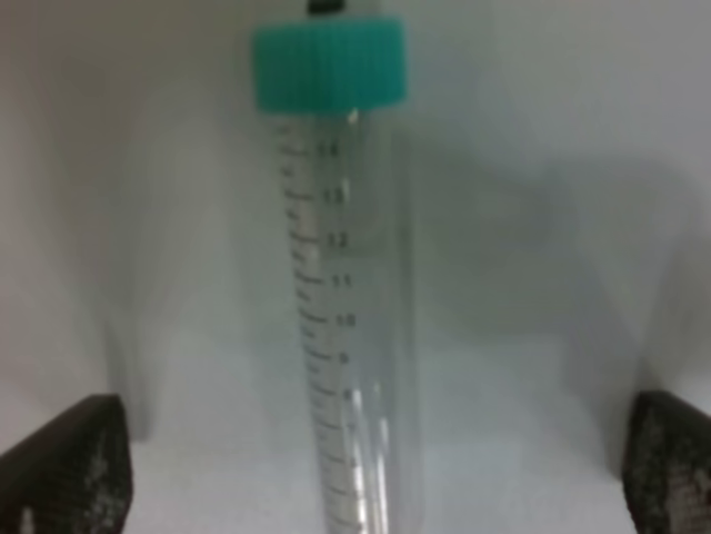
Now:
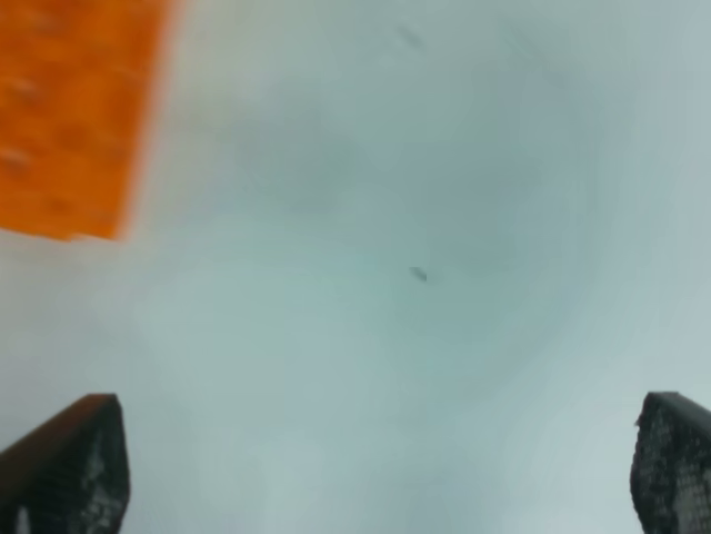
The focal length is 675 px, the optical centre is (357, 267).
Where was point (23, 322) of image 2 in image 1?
out of view
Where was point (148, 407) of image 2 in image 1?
out of view
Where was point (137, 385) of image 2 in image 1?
out of view
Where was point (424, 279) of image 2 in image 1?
out of view
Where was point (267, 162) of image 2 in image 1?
out of view
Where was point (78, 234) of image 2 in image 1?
out of view
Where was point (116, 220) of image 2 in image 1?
out of view
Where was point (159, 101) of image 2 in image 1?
out of view
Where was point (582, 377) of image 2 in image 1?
out of view
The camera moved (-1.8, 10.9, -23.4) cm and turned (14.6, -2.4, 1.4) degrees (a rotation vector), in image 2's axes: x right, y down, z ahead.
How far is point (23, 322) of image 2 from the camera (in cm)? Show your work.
Same point in image 1: out of view, so can't triangulate
Estimated depth ≈ 36.6 cm
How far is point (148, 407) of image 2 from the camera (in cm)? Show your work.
Same point in image 1: out of view, so can't triangulate
Estimated depth ≈ 36.2 cm
